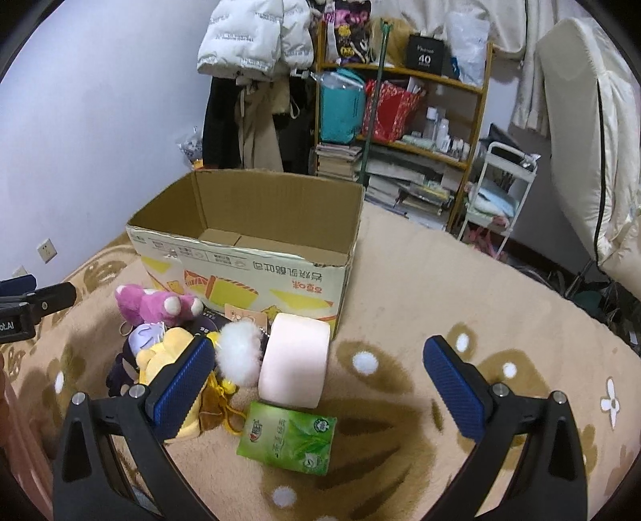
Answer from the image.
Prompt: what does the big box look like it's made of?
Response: printed cardboard

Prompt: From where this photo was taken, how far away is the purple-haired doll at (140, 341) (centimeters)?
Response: ~18.5 cm.

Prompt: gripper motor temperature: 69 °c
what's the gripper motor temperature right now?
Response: the gripper motor is at 69 °c.

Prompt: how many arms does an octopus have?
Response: an octopus has eight arms.

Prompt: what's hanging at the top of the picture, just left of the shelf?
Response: it's a white puffer jacket.

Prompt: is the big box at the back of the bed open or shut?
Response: it's open at the top.

